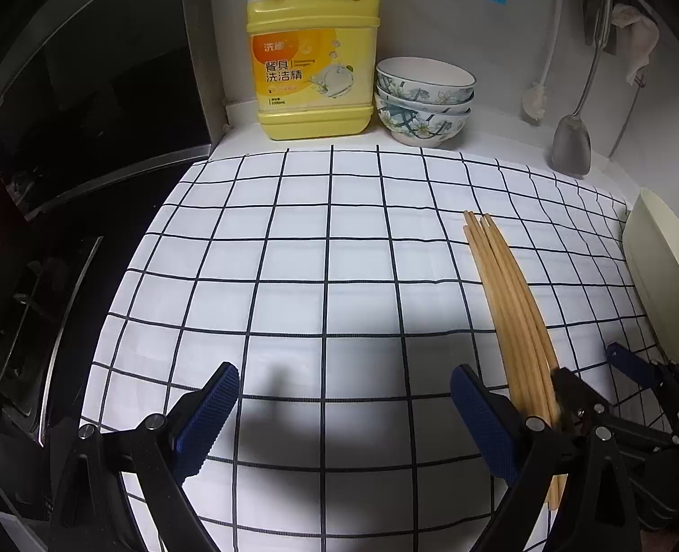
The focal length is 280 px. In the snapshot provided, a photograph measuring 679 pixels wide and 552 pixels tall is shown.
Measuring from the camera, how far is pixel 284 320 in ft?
0.55

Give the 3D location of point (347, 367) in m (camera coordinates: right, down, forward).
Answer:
(0.005, 0.051, 0.149)

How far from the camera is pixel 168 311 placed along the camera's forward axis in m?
0.16

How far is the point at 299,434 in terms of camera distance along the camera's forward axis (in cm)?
12.6

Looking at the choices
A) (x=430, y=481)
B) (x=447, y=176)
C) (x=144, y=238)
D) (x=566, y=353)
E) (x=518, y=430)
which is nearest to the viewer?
(x=518, y=430)

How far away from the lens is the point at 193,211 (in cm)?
22.0

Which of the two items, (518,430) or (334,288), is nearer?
(518,430)

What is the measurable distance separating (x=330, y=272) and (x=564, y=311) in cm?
19.1

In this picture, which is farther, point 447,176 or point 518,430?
point 447,176

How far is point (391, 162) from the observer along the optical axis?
0.26 meters

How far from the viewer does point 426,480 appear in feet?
0.36

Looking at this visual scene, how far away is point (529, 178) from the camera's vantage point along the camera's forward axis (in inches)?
10.11

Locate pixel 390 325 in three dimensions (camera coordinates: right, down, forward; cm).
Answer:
(3.1, 3.0, 16.5)

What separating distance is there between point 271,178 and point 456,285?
0.617ft

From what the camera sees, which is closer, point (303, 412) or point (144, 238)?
point (303, 412)

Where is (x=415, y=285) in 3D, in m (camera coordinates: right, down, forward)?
(0.051, 0.006, 0.181)

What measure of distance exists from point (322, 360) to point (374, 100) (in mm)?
292

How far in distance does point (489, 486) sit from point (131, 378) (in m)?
0.22

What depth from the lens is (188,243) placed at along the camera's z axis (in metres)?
0.20

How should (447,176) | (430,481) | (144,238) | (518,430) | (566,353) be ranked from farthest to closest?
1. (447,176)
2. (144,238)
3. (566,353)
4. (430,481)
5. (518,430)

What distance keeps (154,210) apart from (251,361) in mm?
212

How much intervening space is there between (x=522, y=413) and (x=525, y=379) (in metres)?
0.02

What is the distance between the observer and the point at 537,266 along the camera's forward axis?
0.19m
